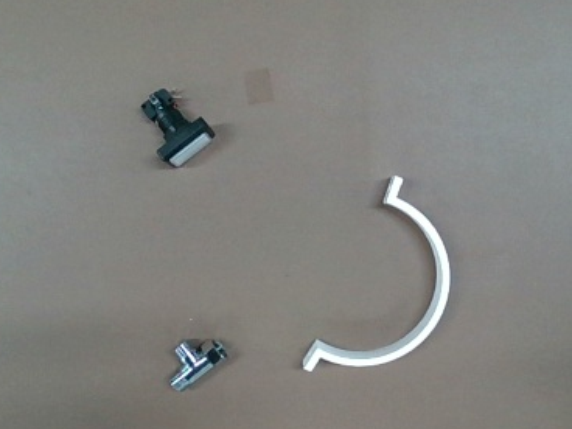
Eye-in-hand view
Along the camera's viewing axis, the spot at pixel <386, 356> is 543 millimeters out.
In this image, the depth of the spot at pixel <482, 64> is roughly 556 millimeters.
The distance between the lens and the spot at pixel <420, 159> is 557 millimeters.
The spot at pixel <344, 355> sits 549 millimeters from the camera.
The distance between the lens and the spot at pixel <456, 94> is 556 millimeters.
By my estimate, the spot at pixel <190, 257> is 561 millimeters from the camera.
Measured point to point, the spot at pixel <456, 94> and the spot at pixel <344, 355> are 257 millimeters apart.
